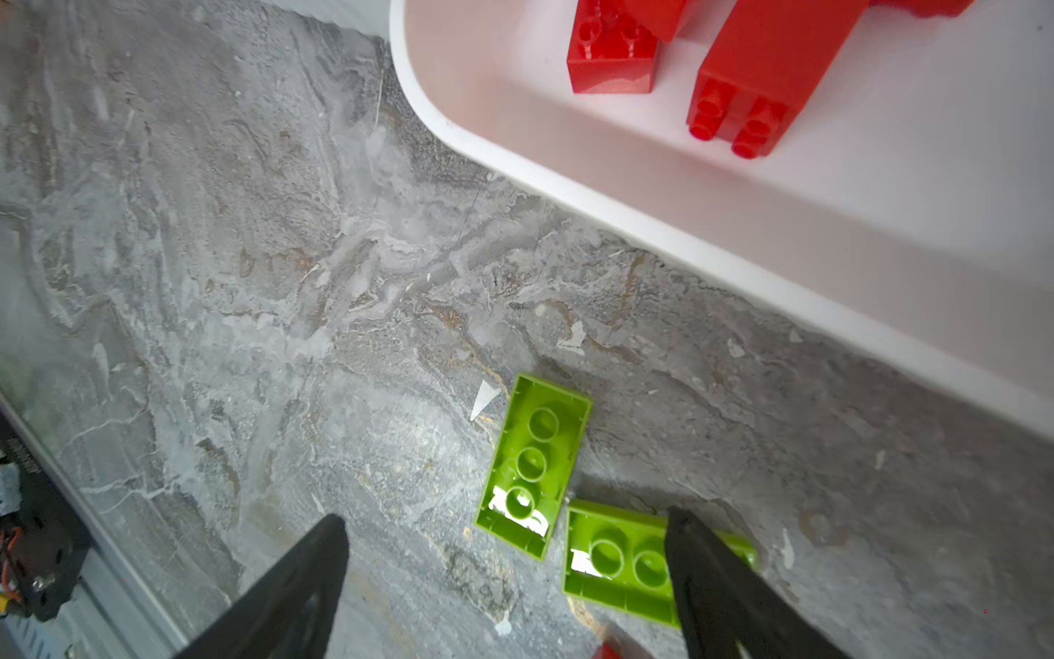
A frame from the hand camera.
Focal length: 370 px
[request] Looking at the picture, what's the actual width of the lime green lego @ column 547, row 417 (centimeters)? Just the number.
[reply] 3
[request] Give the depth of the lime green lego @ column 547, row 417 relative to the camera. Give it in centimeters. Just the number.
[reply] 15
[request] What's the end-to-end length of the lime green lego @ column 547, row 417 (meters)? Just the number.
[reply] 0.06
